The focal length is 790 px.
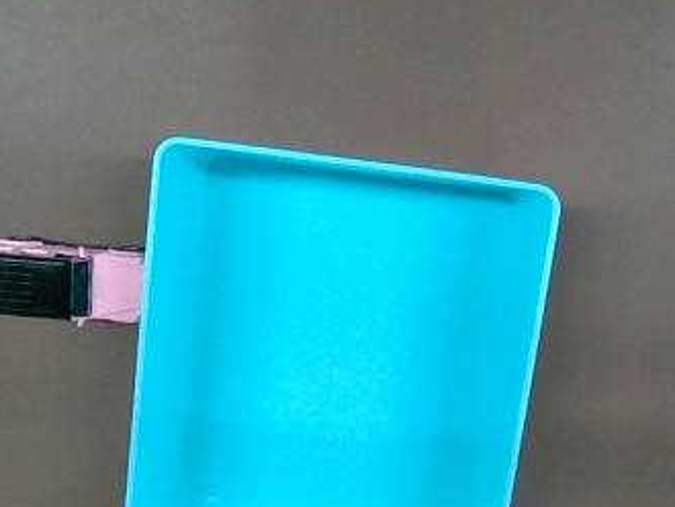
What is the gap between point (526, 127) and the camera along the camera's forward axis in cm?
55.0

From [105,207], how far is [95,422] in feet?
0.54

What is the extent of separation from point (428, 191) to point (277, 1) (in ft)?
0.55

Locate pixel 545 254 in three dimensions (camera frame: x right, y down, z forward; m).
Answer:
(0.122, 0.001, 0.460)

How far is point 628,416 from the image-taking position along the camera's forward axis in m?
0.57

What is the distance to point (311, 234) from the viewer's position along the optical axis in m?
0.57

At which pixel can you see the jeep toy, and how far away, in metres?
[52,283], 0.540 metres

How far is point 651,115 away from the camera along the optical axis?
543 millimetres

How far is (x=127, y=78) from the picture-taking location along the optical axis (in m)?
0.57

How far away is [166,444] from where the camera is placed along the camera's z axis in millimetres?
563

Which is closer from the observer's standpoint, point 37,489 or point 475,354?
point 475,354

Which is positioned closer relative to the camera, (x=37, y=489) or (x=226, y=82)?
(x=226, y=82)

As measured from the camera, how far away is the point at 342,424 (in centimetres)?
58.2

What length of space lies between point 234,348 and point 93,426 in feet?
0.42

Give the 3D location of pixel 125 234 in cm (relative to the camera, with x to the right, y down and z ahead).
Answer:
(-15.4, -1.4, 58.2)

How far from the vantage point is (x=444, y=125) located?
0.55 m

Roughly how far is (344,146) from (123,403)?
255mm
